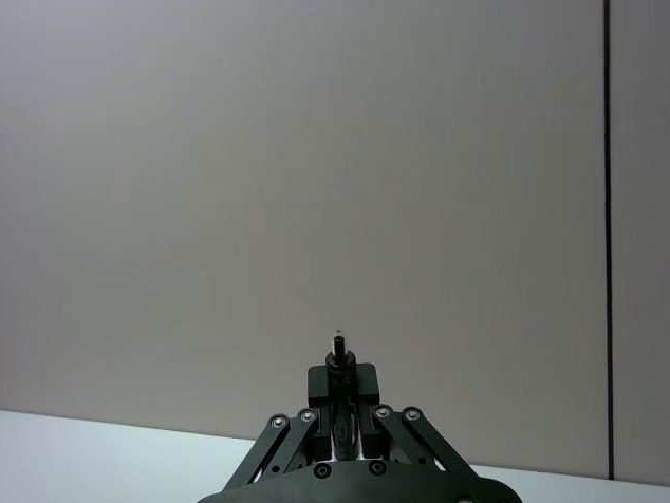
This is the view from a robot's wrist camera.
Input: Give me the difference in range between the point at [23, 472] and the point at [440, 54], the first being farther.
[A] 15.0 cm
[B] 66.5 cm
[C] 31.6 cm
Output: A
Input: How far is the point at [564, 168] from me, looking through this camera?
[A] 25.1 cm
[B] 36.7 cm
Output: B
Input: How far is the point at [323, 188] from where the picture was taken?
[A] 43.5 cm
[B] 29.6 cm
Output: A
